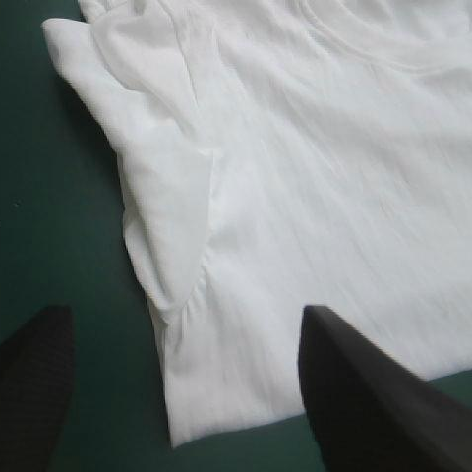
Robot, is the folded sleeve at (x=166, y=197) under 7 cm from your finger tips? no
